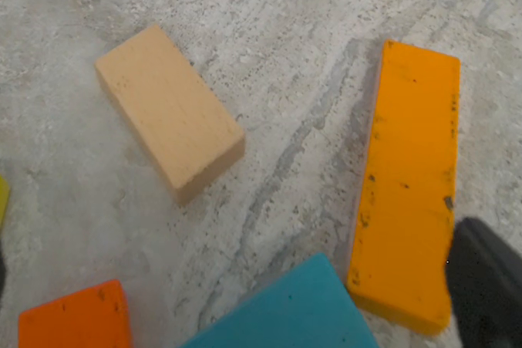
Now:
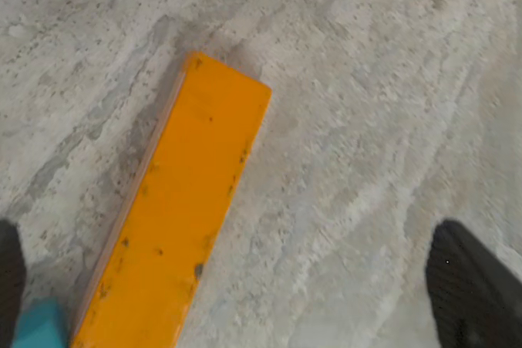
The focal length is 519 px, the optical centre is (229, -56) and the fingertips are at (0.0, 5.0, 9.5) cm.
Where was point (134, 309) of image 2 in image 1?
[398, 240]
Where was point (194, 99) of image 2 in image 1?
[395, 68]
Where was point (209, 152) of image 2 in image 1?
[422, 106]
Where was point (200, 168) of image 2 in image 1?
[419, 118]
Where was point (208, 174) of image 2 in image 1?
[428, 122]
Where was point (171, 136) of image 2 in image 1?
[383, 98]
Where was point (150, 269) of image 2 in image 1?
[402, 201]
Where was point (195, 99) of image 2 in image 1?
[395, 68]
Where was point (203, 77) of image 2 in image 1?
[396, 54]
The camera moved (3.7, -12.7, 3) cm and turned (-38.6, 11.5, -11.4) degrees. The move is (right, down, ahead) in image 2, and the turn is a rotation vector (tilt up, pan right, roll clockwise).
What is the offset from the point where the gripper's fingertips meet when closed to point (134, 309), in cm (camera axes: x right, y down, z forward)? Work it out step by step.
In image 1: (398, 240)
Lens distortion: small
Corrected for the turn = (398, 240) rotated by (38.6, -11.5, 11.4) degrees = (252, -126)
Shift in y = -126 - 309 = -435 px
Pixels from centre = -126 - (-56) = -70 px
Depth = (focal length * move down - pixels from centre * move ahead) / shift = (519 * (-12.7) - (-70) * 3) / (-435) = (-6591.3 - (-210)) / (-435) = -6381.3 / (-435) = 14.7 cm
Right of the camera ~ -2.7 cm
Down from the camera ~ 9.7 cm
From the fingertips = (right, down, depth) - fingertips = (-2.7, 9.7, 14.7) - (0.0, 5.0, 9.5) = (-2.7, 4.7, 5.2) cm
Between the fingers? no
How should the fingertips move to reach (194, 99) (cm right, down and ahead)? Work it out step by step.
In image 1: (395, 68)
Lens distortion: small
Corrected for the turn = (395, 68) rotated by (38.6, -11.5, 11.4) degrees = (297, -274)
Shift in y = -274 - 99 = -373 px
Pixels from centre = -274 - (-56) = -218 px
Depth = (focal length * move down - pixels from centre * move ahead) / shift = (519 * (-12.7) - (-218) * 3) / (-373) = (-6591.3 - (-654)) / (-373) = -5937.3 / (-373) = 15.9 cm
Right of the camera ~ -1.1 cm
Down from the camera ~ 4.5 cm
From the fingertips = (right, down, depth) - fingertips = (-1.1, 4.5, 15.9) - (0.0, 5.0, 9.5) = (-1.1, -0.5, 6.4) cm
Between the fingers? no
